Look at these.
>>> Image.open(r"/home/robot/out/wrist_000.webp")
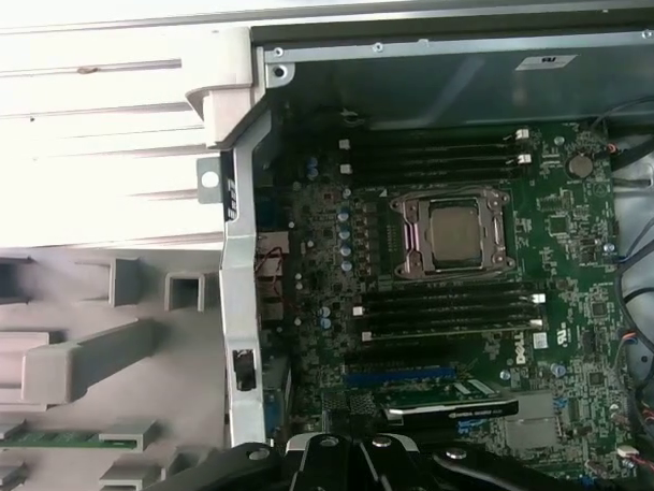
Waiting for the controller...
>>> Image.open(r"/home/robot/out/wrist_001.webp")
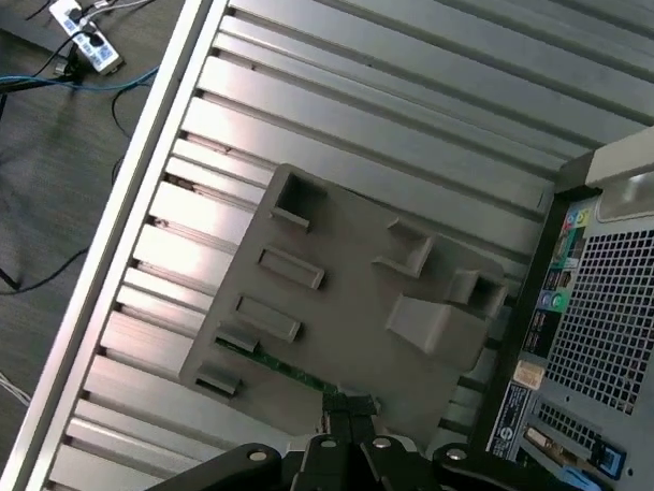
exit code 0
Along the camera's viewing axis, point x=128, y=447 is 354 millimetres out.
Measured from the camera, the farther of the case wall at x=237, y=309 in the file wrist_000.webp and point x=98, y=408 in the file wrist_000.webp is point x=98, y=408 in the file wrist_000.webp.
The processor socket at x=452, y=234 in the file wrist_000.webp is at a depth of 355 millimetres.
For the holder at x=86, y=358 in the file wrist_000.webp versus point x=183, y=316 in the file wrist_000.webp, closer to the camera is the holder at x=86, y=358 in the file wrist_000.webp.
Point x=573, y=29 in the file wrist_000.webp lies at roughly 218 millimetres from the camera.
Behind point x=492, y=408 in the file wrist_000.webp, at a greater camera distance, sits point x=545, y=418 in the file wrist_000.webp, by 63 millimetres.
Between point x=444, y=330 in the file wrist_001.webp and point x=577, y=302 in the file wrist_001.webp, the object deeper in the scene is point x=577, y=302 in the file wrist_001.webp.
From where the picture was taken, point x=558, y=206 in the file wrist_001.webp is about 361 millimetres away.
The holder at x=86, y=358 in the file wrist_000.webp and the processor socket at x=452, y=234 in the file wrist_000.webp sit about 278 millimetres from each other.
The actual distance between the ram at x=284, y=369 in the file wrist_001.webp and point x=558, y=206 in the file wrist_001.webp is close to 267 millimetres.
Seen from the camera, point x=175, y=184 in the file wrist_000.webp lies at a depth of 373 millimetres.
